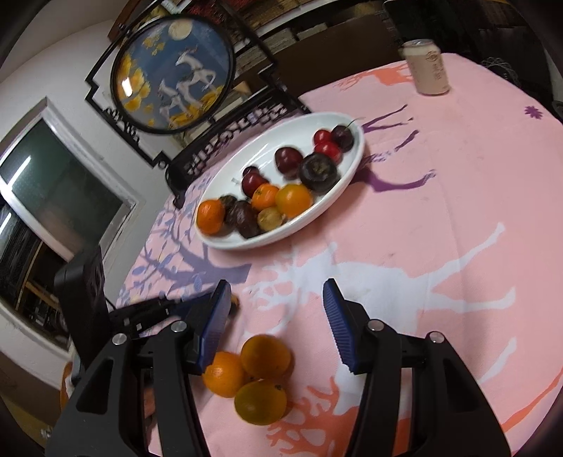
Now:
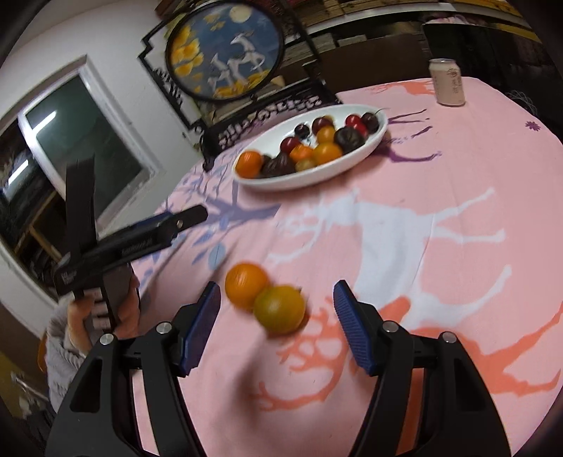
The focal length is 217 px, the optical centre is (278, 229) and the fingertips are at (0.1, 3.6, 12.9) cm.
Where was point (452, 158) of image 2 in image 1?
[448, 176]
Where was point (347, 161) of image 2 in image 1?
[319, 207]
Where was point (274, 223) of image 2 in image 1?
[247, 288]
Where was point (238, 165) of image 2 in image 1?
[198, 218]
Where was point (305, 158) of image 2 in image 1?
[268, 206]
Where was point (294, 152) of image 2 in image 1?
[257, 196]
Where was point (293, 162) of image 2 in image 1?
[255, 212]
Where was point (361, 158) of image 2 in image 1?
[337, 196]
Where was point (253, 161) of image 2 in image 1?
[213, 213]
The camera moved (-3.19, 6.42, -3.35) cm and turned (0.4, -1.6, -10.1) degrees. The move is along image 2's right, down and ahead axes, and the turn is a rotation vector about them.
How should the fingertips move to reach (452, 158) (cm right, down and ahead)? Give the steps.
In image 1: (448, 176)
Lens distortion: too large to triangulate
Depth ≈ 17.8 cm
Right of the camera ≈ 19.9 cm
Down from the camera ≈ -8.2 cm
Offset = (right, down, depth) - fingertips = (19.9, -8.2, 17.8) - (0.1, 3.6, 12.9) = (19.8, -11.8, 4.9) cm
Between the fingers? no
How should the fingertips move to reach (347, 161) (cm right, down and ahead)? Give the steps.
In image 1: (319, 207)
Lens distortion: too large to triangulate
Depth ≈ 21.6 cm
Right of the camera ≈ 7.4 cm
Down from the camera ≈ -7.3 cm
Offset = (right, down, depth) - fingertips = (7.4, -7.3, 21.6) - (0.1, 3.6, 12.9) = (7.3, -10.9, 8.7) cm
Between the fingers? no
